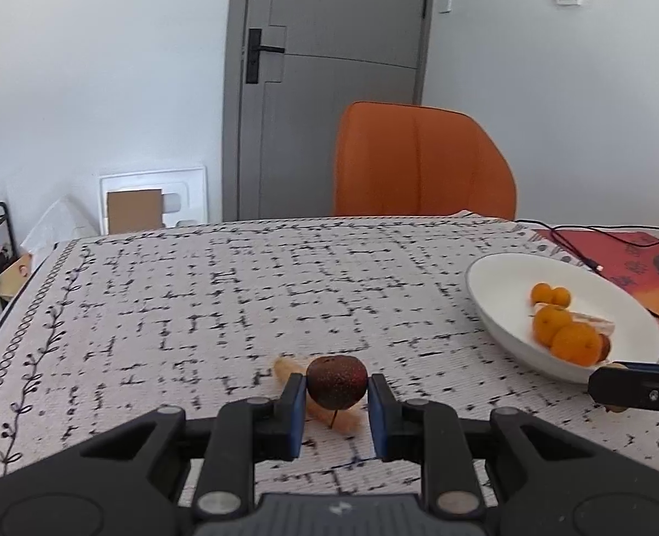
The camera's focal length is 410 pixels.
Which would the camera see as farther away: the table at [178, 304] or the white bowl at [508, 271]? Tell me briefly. The white bowl is further.
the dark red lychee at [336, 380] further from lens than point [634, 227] No.
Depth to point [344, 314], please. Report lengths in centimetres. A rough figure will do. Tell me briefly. Estimated at 34 cm.
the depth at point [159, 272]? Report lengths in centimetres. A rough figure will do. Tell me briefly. Point [159, 272] sits about 39 cm away.
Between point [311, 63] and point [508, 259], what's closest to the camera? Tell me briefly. Point [508, 259], it seems.
